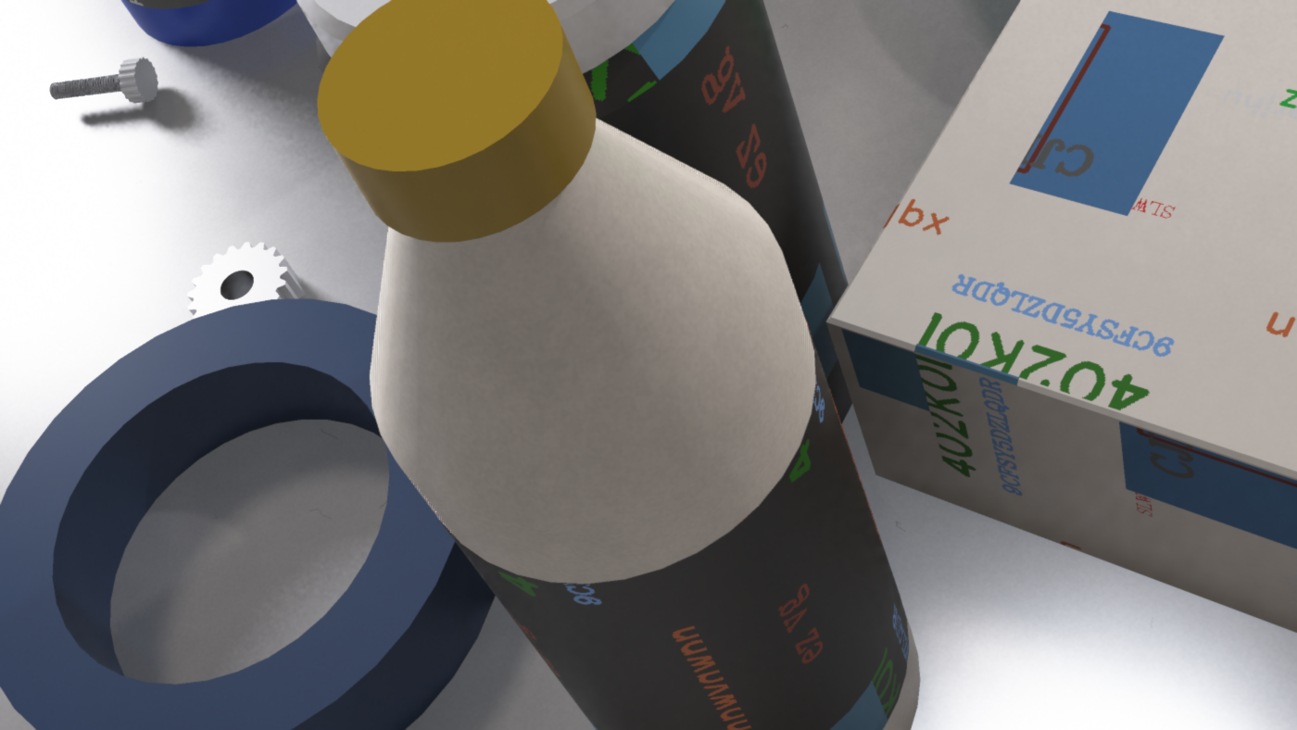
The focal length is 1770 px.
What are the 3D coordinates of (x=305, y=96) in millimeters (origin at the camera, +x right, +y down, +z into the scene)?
(-91, -71, 471)

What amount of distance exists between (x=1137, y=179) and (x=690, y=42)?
93 millimetres

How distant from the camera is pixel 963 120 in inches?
13.07

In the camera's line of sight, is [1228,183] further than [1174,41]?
No

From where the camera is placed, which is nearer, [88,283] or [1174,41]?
[1174,41]

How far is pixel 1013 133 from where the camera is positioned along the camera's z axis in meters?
0.327

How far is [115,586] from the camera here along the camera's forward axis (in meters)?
0.397

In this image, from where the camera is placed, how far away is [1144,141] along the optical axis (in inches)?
12.53

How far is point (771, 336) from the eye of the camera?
233 millimetres

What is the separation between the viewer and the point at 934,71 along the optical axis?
41.6cm

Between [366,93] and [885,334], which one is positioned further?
[885,334]

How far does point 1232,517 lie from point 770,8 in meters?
0.198

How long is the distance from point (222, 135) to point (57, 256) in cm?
5.3

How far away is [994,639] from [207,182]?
0.242 m

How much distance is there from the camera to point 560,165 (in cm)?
20.3

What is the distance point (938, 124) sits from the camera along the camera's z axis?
1.335 ft

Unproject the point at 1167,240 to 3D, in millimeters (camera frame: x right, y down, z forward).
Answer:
(89, -21, 305)

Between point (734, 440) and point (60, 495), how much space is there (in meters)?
0.208

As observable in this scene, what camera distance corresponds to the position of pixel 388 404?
23.8cm

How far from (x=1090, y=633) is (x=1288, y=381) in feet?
0.224

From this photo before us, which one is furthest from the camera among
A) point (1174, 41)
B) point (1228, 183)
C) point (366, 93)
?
point (1174, 41)

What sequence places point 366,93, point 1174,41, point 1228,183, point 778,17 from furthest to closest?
point 778,17 → point 1174,41 → point 1228,183 → point 366,93

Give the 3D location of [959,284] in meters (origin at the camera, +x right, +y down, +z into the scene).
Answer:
(0.055, -0.014, 0.312)
